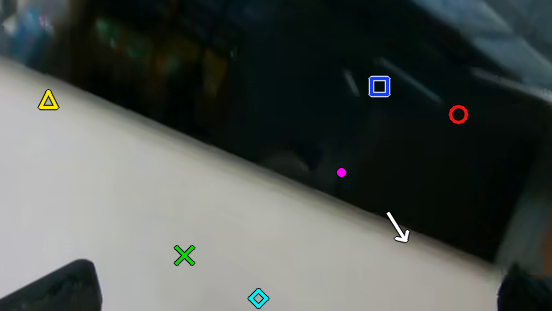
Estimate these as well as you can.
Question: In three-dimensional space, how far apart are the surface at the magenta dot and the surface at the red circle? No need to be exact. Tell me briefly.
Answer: About 0.35 meters.

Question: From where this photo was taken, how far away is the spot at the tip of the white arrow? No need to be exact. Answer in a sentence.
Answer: It's 0.85 meters away.

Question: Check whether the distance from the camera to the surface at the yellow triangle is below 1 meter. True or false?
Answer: true

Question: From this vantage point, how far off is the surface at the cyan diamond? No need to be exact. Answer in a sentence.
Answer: That's 0.73 meters.

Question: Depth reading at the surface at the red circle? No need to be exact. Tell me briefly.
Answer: Somewhere near 0.97 meters.

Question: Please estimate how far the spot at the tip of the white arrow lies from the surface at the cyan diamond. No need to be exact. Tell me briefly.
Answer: About 0.32 meters apart.

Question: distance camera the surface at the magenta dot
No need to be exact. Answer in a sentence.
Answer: I'd estimate 0.84 meters.

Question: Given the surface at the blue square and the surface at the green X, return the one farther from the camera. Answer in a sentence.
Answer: The surface at the blue square is further away.

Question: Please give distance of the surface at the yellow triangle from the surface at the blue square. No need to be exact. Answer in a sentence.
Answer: The distance is about 0.60 meters.

